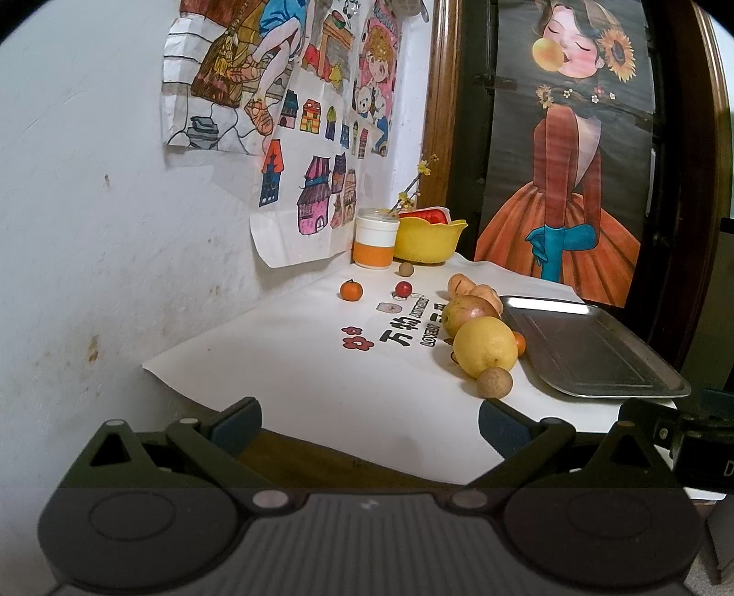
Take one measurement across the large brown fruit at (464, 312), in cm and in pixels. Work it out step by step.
Physical size: about 5.5 cm
Opposite edges: (442, 322), (489, 302)
Size in the image = sqrt((489 - 442)^2 + (322 - 302)^2) = 51 px
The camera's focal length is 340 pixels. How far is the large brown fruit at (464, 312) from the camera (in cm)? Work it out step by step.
Depth = focal length * physical size / size in the image = 340 * 5.5 / 51 = 36.7 cm
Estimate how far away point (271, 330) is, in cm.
33.3
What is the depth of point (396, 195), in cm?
85.9
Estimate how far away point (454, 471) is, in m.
0.182
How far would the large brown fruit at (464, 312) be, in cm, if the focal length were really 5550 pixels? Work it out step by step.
Depth = focal length * physical size / size in the image = 5550 * 5.5 / 51 = 598.5 cm
